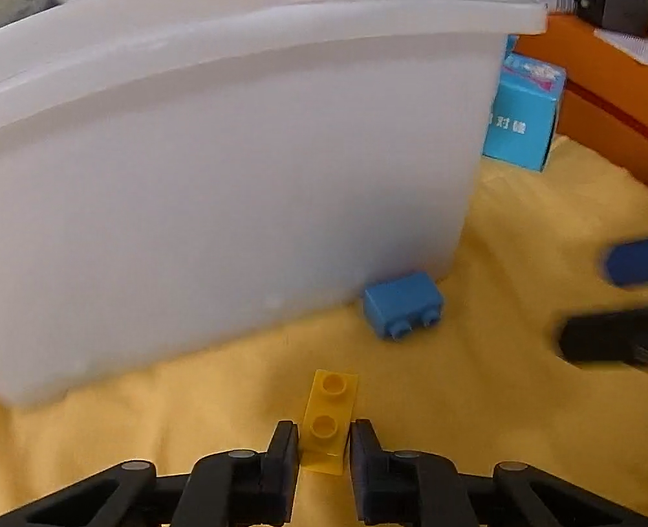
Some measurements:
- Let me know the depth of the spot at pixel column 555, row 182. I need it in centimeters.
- 30.8 cm
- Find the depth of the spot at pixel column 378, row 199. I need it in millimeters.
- 190 mm
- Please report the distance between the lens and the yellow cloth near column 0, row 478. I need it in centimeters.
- 15.1 cm
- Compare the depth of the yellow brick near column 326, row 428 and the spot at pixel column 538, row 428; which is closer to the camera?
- the yellow brick near column 326, row 428
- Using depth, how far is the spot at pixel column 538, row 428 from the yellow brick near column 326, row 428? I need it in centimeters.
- 9.2 cm
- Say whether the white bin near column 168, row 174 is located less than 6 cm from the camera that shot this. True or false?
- false
